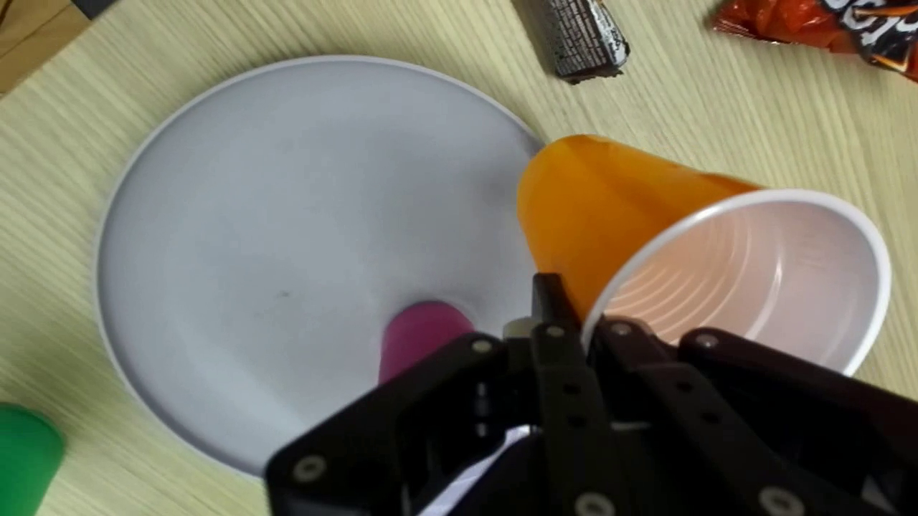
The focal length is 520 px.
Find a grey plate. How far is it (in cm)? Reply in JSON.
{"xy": [313, 206], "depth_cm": 27.4}
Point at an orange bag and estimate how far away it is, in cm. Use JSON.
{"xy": [868, 27], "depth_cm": 23.4}
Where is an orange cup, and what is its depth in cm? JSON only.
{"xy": [686, 249], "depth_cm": 20.5}
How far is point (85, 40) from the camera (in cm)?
23.2
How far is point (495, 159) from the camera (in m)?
0.28
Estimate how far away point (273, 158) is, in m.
0.26
